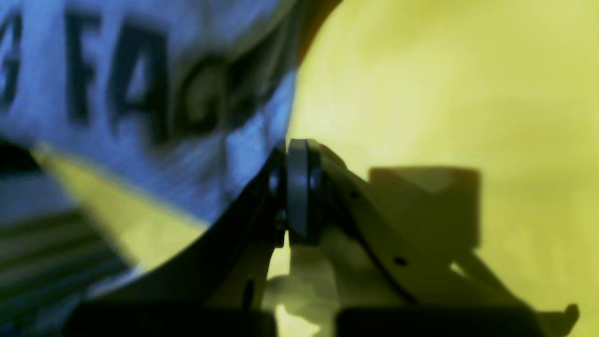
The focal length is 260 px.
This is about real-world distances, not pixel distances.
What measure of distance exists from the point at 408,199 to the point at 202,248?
9.4cm

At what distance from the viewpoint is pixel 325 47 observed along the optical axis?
122mm

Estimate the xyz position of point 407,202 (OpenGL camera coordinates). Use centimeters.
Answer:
(5.0, -1.6, -12.0)

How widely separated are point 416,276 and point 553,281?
10.1 centimetres

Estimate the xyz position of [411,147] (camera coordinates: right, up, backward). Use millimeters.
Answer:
(50, 10, -117)

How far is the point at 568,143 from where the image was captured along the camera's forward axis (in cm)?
10.0

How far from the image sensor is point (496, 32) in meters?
0.10

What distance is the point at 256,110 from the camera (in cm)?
12.6

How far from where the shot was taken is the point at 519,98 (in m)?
0.10

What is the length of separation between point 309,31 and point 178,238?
144mm

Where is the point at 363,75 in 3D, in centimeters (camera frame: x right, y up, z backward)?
(2.9, 4.3, -11.8)

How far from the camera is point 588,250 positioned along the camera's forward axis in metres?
0.10

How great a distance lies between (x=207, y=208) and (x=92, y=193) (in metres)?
0.10

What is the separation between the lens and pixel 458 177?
0.11m

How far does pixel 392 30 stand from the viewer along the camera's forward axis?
112 mm

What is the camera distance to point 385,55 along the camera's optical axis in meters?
0.12

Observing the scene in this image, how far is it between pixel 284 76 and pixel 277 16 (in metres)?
0.03

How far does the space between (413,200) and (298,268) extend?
0.231ft
